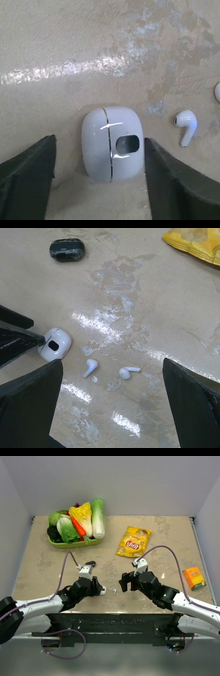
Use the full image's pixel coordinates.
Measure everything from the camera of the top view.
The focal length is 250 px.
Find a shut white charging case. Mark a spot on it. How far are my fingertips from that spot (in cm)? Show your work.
Where the fingertips would meet: at (99, 144), depth ≈ 14.8 cm
Shut white charging case: at (112, 142), depth ≈ 16.8 cm
Forward = object depth - fingertip depth = 16.8 - 14.8 = 2.0 cm
Right of the fingertips ≈ 0.8 cm
Down from the fingertips ≈ 0.2 cm
Distance = sqrt(forward^2 + right^2 + down^2) = sqrt(2.0^2 + 0.8^2 + 0.2^2) = 2.2 cm
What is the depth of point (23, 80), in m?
0.17
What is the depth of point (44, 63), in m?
0.18
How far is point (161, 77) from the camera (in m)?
0.21
